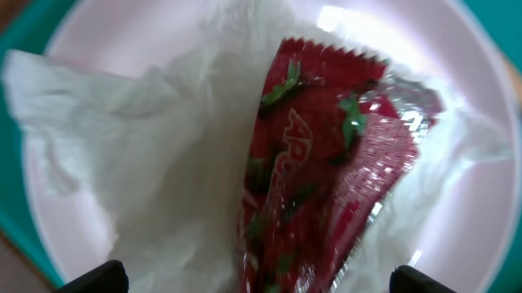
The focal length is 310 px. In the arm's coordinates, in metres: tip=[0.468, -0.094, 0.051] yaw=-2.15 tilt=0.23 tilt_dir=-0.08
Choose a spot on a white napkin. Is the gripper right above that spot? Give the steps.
White napkin: pixel (141, 140)
Going straight down, the gripper lands at: (259, 264)
Gap right in the image ≈ -0.055 m
Gap up in the image ≈ 0.036 m
Image right, in the arm's axes = (cos(yaw), sin(yaw)) = (cos(-2.15), sin(-2.15)) = (-0.547, -0.837)
Image up, in the arm's axes = (-sin(yaw), cos(yaw)) = (0.837, -0.547)
Move = gap right × image right + gap up × image up = -0.055 × (-0.547, -0.837) + 0.036 × (0.837, -0.547) = (0.060, 0.026) m
Goal = tip + move = (0.468, -0.094) + (0.060, 0.026) = (0.528, -0.068) m
Distance to move = √(0.060² + 0.026²) = 0.065 m
Lined up (within 0.02 m)? 0.065 ≥ 0.02, so no
